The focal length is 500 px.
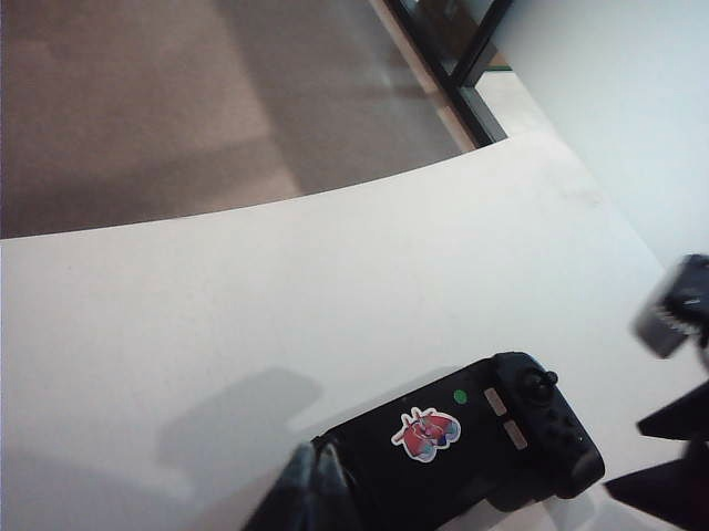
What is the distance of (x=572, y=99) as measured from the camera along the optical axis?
1389mm

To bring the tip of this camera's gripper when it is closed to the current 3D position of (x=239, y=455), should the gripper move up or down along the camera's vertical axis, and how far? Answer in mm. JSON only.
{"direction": "down", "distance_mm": 83}

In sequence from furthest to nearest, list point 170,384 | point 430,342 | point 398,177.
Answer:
point 398,177, point 430,342, point 170,384

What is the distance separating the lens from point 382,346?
15.76 inches

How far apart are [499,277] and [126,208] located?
1.049 m

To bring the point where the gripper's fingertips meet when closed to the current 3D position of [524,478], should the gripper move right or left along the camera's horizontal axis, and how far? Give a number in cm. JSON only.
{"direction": "right", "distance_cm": 12.0}

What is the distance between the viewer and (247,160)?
143.6 cm

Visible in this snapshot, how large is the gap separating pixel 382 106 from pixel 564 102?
1.989 ft

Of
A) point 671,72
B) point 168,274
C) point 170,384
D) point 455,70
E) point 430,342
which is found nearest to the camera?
point 170,384

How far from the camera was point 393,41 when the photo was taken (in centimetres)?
196.7

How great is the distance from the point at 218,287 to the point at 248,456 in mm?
125

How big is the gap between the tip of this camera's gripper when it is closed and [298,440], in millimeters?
261

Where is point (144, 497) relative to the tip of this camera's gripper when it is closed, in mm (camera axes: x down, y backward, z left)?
(97, -202, 119)

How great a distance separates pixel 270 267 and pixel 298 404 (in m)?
0.112

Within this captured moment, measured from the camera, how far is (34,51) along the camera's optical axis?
4.567ft

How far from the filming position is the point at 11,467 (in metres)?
0.283

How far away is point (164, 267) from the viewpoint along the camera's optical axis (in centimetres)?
37.3

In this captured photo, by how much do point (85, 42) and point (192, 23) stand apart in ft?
1.117

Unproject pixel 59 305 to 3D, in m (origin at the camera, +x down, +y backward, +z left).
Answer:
(0.026, -0.335, 0.202)

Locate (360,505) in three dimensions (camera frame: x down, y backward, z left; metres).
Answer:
(0.142, -0.300, 0.002)

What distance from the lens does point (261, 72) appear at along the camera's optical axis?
164.1 centimetres

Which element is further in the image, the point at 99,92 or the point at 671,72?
the point at 99,92

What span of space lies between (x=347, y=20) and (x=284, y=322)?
6.059 feet

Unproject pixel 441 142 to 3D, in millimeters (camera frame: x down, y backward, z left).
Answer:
(-436, -1754, -270)

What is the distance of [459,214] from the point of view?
1.664 ft

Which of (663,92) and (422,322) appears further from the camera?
(663,92)

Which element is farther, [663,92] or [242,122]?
[242,122]
